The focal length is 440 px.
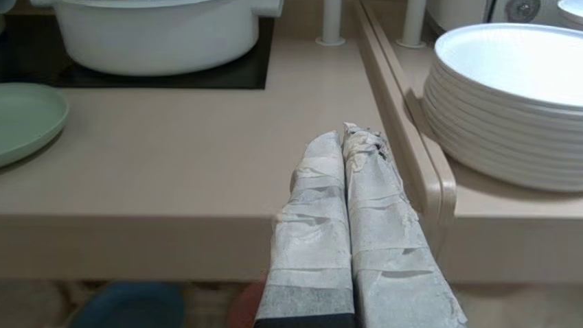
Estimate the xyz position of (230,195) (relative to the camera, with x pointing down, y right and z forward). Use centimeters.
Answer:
(2.9, -5.7, 42.1)

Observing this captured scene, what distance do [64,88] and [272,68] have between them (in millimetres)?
293

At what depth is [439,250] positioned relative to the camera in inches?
16.40

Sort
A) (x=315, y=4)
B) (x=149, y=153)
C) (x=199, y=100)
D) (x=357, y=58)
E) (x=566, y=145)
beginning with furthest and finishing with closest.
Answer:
(x=315, y=4) > (x=357, y=58) > (x=199, y=100) > (x=149, y=153) > (x=566, y=145)

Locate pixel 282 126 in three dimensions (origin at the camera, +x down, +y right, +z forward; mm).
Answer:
(-45, -10, 531)

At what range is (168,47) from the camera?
610 millimetres

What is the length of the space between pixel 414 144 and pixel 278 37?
42.5cm

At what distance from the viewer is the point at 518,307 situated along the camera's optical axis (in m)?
0.613

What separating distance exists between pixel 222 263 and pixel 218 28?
0.352m

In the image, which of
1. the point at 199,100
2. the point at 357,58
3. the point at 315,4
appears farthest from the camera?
the point at 315,4

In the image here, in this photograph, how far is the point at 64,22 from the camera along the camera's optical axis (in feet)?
2.041

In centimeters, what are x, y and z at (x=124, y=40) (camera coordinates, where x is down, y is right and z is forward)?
(-16.6, -22.3, 59.9)

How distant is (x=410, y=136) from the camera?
1.509 feet

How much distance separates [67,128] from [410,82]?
1.491 feet

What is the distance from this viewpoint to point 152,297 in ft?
2.539

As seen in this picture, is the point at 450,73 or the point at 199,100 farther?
the point at 199,100

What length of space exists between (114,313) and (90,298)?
5.6 cm

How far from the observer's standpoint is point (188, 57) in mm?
628

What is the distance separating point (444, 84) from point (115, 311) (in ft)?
2.134

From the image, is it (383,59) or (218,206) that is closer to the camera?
(218,206)

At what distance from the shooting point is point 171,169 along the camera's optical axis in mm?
459

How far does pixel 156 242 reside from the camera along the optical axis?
0.416 meters

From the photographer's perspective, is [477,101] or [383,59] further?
[383,59]
